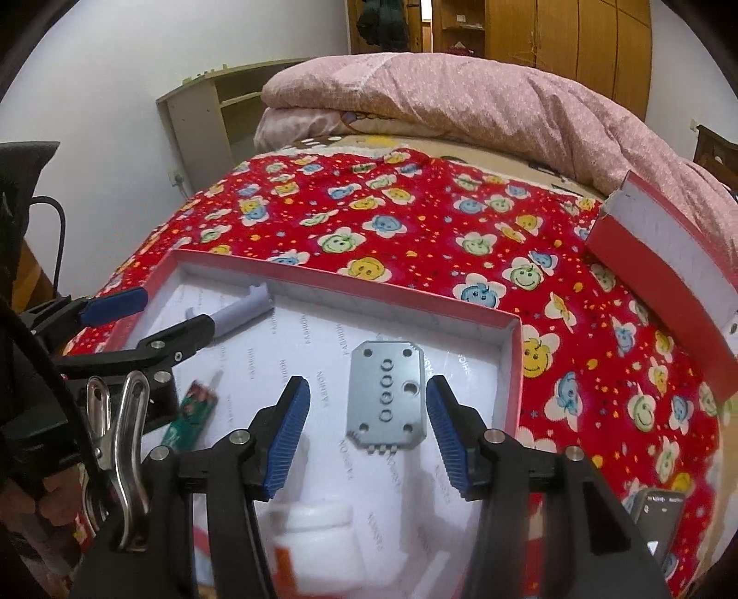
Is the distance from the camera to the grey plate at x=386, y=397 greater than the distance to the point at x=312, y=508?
yes
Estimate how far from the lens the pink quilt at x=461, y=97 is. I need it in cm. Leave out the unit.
44.1
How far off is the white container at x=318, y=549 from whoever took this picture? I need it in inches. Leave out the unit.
3.3
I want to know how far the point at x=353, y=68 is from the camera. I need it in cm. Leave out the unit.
50.3
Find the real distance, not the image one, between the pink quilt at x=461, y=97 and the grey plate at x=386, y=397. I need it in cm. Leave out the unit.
59.3
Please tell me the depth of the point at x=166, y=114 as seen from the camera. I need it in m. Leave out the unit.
0.868
